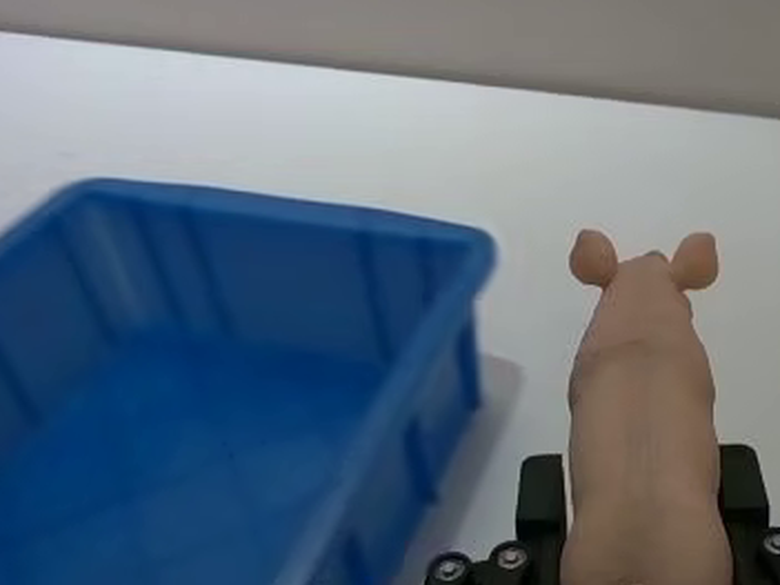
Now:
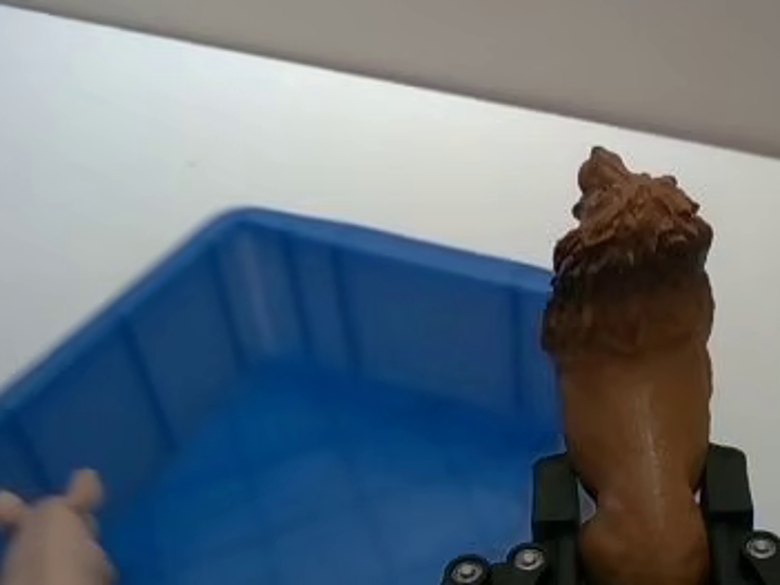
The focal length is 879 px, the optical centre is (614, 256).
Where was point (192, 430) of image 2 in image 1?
[52, 405]
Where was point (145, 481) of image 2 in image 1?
[1, 457]
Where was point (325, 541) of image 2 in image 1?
[187, 499]
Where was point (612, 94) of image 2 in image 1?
[493, 56]
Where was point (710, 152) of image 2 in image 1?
[592, 105]
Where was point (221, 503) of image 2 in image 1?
[81, 473]
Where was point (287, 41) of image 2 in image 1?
[166, 28]
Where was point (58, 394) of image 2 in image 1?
out of view
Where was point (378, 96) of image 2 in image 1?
[260, 76]
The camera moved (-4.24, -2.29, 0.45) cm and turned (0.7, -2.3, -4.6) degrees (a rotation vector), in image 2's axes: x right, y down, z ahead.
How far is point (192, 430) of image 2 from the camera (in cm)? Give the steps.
Same point in image 1: (52, 405)
Lens distortion: small
With the camera's turn undone = (52, 405) rotated by (-0.7, 2.3, 4.6) degrees = (89, 369)
Disparity in x = 89 − 192 = -103 px
Pixels from centre = 89 − 614 = -525 px
Depth = (focal length × move right − pixels from centre × move ahead) ÷ disparity = (879 × (-4.24) − (-525) × 0.45) ÷ (-103) = (-3726.96 − (-236.25)) ÷ (-103) = -3490.71 ÷ (-103) = 33.9 cm
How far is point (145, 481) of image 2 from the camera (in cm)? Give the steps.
Same point in image 1: (1, 457)
Lens distortion: too large to triangulate
Depth ≈ 31.3 cm
